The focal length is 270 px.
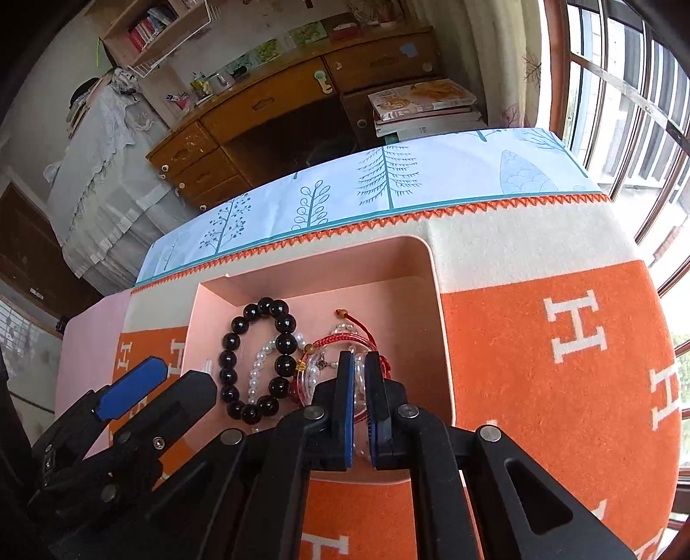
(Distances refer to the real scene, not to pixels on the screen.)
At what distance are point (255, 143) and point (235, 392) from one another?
111.3cm

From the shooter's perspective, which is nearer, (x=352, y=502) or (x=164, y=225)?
(x=352, y=502)

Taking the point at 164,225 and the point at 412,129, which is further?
the point at 164,225

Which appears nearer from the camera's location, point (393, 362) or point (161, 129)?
point (393, 362)

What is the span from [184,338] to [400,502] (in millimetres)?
252

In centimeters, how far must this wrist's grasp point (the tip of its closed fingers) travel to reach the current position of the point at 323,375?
4.9

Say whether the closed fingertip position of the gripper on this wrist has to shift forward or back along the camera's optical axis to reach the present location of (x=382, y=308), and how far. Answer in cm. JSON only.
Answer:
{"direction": "forward", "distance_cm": 4.9}

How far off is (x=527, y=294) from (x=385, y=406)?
0.129m

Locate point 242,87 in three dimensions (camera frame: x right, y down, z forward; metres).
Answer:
(-0.376, -0.689, 0.602)

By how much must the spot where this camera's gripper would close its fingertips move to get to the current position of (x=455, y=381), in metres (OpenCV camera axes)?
(0.058, 0.014, 0.015)

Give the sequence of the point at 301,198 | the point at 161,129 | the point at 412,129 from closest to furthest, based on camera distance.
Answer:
1. the point at 301,198
2. the point at 412,129
3. the point at 161,129

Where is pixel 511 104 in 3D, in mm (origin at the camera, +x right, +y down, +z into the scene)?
(268, -334, 307)

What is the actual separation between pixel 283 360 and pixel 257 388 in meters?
0.038

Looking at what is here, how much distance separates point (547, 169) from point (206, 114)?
100.8 centimetres

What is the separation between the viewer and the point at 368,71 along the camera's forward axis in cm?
58.7

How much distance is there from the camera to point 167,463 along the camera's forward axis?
6.97 inches

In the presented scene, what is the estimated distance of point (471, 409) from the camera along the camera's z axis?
5.27 inches

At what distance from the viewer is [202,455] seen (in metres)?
0.054

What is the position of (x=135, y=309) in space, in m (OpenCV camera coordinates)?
(-0.350, 0.021, 0.308)

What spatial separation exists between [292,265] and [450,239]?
4.57 inches

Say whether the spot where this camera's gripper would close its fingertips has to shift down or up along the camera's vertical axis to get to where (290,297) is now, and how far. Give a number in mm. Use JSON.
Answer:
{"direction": "up", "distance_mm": 36}

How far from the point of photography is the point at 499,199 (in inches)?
7.42

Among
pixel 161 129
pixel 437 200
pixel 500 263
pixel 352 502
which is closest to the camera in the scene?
pixel 352 502

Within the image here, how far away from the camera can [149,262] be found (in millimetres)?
357

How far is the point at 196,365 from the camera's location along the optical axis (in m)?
0.167

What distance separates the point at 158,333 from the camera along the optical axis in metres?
0.259

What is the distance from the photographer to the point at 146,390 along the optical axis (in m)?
0.118
